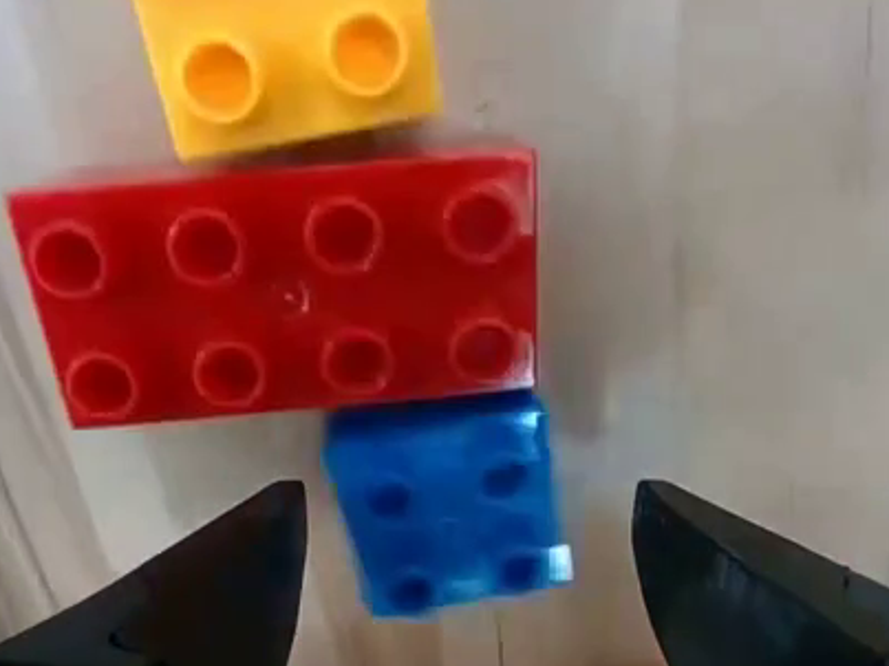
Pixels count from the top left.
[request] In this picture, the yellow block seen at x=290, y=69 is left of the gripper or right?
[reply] Left
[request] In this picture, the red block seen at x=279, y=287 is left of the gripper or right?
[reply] Left
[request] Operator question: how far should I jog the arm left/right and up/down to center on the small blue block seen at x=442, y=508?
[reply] 6 millimeters to the left; 7 millimeters up
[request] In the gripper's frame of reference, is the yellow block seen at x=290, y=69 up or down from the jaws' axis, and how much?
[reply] 62 millimeters up
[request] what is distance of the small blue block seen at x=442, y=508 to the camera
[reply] About 98 millimeters
